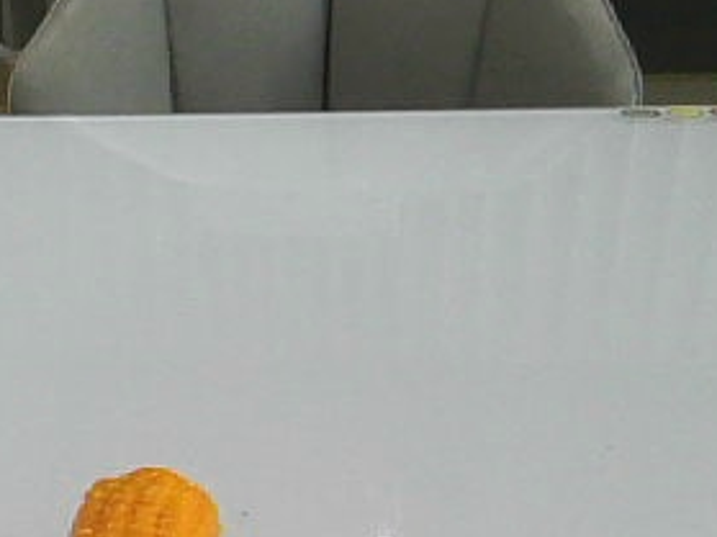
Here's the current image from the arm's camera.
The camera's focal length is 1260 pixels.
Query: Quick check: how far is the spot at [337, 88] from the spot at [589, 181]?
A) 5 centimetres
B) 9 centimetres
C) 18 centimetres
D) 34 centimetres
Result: D)
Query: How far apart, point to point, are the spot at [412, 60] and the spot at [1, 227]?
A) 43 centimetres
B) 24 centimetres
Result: A)
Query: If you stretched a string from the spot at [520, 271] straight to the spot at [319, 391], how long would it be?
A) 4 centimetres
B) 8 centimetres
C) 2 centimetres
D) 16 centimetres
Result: D)
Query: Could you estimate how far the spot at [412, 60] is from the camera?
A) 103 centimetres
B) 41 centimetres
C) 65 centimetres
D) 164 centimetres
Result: A)
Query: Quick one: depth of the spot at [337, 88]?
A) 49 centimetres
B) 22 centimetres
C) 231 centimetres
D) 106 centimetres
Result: D)
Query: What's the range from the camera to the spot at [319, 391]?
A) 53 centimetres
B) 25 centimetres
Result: A)
